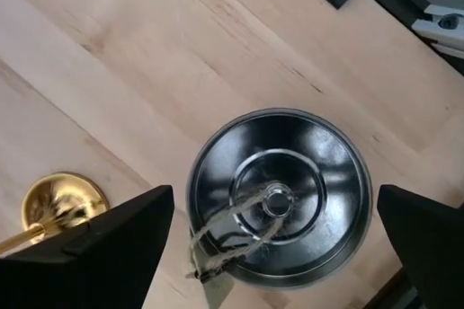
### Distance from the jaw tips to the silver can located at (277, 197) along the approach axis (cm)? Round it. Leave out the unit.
1

